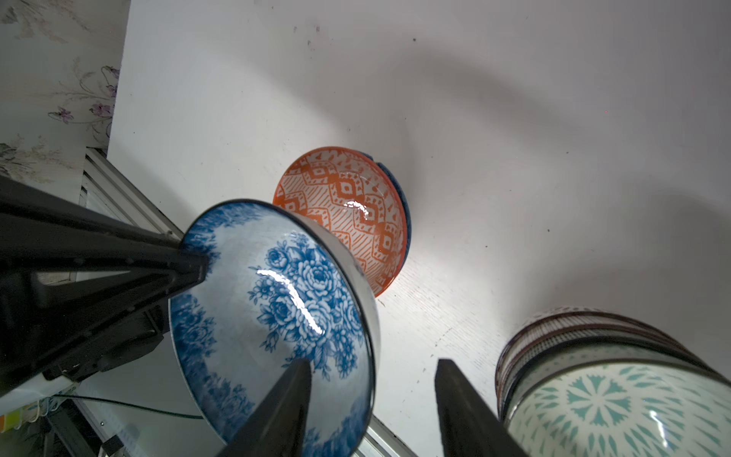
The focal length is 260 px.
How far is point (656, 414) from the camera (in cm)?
15.1
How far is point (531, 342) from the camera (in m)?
0.16
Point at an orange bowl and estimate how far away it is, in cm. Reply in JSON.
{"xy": [336, 187], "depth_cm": 19.6}
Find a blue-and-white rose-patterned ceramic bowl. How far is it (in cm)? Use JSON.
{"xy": [283, 302], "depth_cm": 16.0}
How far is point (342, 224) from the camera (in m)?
0.20
